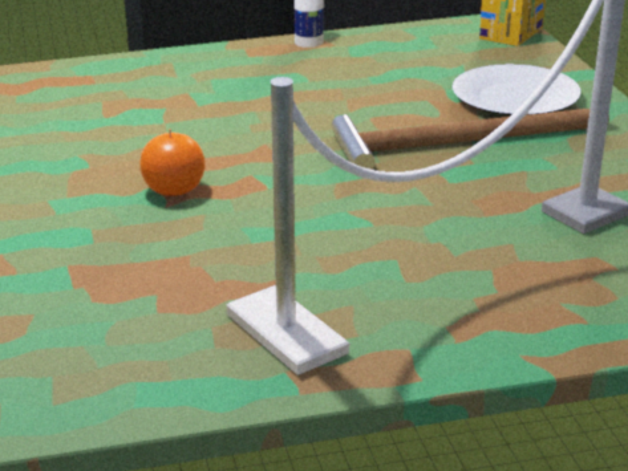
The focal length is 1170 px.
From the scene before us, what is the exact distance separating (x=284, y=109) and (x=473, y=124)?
0.517m

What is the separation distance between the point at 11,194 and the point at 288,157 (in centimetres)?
48.0

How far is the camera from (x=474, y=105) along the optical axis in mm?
1508

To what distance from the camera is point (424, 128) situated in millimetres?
1430

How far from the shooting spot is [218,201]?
4.349 ft

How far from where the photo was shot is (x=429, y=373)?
41.16 inches

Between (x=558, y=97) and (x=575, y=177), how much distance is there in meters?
0.209

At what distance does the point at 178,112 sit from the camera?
5.052ft

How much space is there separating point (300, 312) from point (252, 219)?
0.213 m

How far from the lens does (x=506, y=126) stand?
115.4 cm

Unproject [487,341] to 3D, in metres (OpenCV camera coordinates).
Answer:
(0.159, 0.098, 1.088)

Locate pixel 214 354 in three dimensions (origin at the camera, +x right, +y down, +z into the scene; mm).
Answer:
(-91, 110, 1069)

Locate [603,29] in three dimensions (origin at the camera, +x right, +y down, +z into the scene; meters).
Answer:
(0.285, -0.203, 1.185)

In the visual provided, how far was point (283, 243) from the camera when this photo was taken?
3.399 ft

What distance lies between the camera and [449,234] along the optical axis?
1.259 metres

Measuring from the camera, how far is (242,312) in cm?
110.2

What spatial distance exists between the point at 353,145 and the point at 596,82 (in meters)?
0.302
